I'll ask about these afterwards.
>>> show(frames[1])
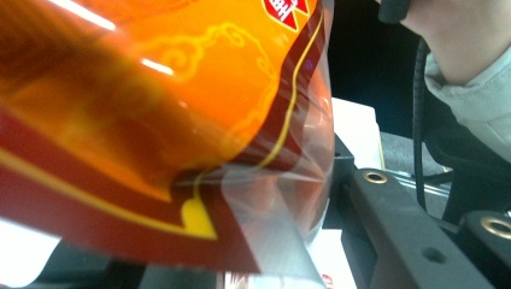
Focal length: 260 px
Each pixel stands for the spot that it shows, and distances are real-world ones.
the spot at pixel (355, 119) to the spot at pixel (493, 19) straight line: 234 mm
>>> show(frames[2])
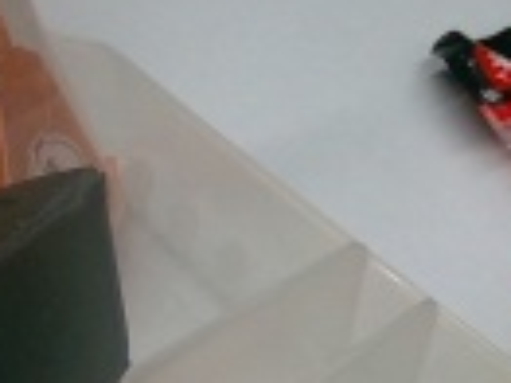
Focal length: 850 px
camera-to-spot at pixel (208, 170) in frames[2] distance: 263 mm
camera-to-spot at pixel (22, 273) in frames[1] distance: 208 mm
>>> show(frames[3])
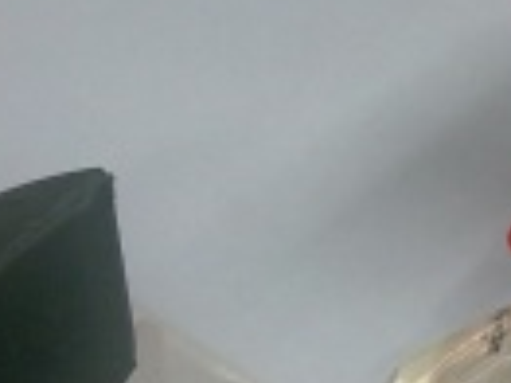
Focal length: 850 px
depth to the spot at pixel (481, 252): 275 mm
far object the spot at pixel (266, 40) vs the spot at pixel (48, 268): The spot at pixel (266, 40)
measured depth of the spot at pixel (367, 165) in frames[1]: 354 mm
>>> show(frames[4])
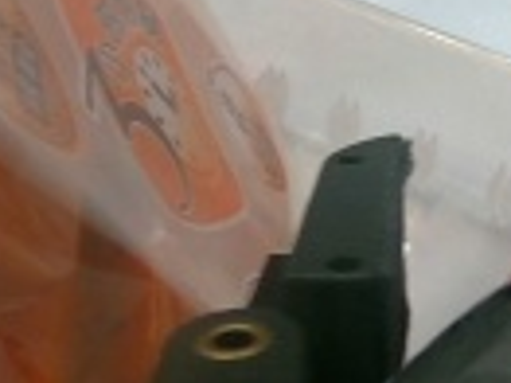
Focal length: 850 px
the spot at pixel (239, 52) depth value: 249 mm
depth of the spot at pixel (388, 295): 80 mm
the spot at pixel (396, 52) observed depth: 212 mm
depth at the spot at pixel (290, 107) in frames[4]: 252 mm
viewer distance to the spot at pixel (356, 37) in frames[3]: 373 mm
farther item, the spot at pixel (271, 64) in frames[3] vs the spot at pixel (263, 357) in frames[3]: The spot at pixel (271, 64) in frames[3]
